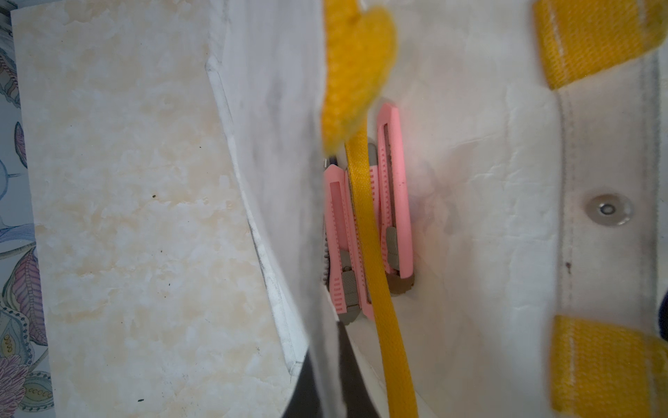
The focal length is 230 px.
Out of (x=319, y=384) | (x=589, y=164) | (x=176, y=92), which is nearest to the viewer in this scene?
(x=319, y=384)

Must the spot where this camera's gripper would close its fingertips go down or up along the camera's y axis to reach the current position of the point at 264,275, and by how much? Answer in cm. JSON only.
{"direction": "down", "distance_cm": 2.8}

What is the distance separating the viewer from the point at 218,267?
278mm

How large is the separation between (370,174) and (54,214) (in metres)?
0.388

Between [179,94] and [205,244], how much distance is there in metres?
0.170

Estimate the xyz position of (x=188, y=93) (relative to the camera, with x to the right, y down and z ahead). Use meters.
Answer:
(-0.168, -0.123, 0.277)

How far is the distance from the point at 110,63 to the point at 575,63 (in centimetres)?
42.7

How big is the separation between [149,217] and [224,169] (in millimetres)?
108

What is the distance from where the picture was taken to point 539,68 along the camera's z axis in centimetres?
11.3

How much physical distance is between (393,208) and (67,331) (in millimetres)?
417

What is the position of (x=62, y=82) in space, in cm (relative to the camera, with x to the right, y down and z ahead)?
(-33.0, -14.0, 28.7)

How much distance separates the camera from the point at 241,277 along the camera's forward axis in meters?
0.276

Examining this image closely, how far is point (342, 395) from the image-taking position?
62 millimetres

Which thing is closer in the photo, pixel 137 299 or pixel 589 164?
pixel 589 164

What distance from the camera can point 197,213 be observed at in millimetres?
278

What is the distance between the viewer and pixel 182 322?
0.922 ft

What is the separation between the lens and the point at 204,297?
0.916 ft

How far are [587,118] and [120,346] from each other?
45.8 centimetres

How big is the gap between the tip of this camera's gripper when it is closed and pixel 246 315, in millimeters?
219

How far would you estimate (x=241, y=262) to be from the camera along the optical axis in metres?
0.276

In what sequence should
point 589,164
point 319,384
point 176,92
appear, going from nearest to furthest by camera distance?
point 319,384 < point 589,164 < point 176,92

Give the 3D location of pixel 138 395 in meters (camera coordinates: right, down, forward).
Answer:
(-0.235, 0.220, 0.286)

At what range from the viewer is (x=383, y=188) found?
0.638 ft

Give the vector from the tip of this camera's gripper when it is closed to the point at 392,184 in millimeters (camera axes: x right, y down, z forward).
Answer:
(51, -65, 99)

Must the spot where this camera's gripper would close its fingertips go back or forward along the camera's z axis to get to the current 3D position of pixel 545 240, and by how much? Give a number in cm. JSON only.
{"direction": "forward", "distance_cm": 3.0}

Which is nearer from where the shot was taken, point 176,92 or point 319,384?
point 319,384

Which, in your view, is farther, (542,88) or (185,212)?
(185,212)
